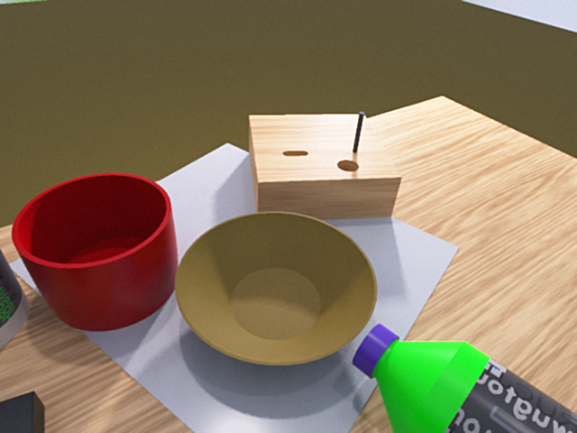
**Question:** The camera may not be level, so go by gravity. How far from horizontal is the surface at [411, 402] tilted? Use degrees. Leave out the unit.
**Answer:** 61

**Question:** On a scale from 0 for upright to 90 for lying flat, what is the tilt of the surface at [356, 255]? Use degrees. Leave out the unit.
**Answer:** 44

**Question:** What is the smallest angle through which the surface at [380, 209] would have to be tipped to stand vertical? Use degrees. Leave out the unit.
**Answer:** 0

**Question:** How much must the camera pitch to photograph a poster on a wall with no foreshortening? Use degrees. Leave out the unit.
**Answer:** 40

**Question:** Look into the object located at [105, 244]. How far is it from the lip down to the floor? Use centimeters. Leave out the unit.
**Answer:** 6.2

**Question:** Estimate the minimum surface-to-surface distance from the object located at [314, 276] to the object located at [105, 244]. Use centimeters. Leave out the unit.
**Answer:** 0.8

